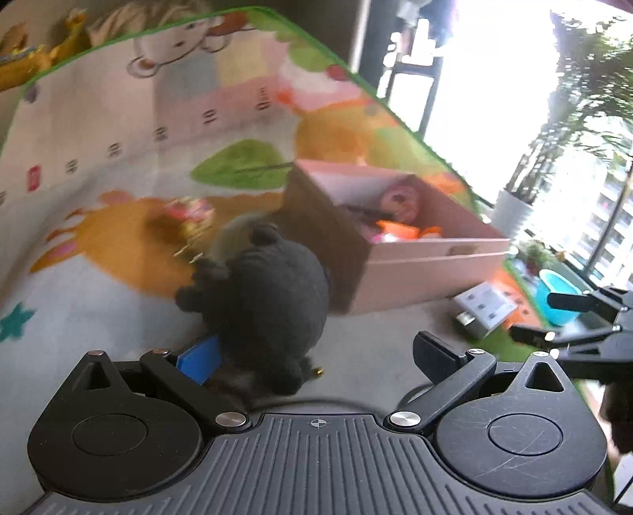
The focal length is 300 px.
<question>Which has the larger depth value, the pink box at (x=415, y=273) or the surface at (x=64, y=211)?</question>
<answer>The surface at (x=64, y=211).</answer>
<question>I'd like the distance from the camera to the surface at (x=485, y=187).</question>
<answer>89.4 inches.</answer>
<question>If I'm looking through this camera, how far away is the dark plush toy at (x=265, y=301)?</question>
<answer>5.5 inches.</answer>
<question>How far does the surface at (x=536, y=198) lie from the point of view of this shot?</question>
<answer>59.1 inches.</answer>
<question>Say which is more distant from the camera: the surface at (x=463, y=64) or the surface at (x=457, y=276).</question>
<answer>The surface at (x=463, y=64).</answer>
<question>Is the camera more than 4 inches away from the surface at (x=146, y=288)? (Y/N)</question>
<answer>Y.</answer>
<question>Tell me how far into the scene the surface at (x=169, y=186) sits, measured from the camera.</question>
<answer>15.2 inches.</answer>
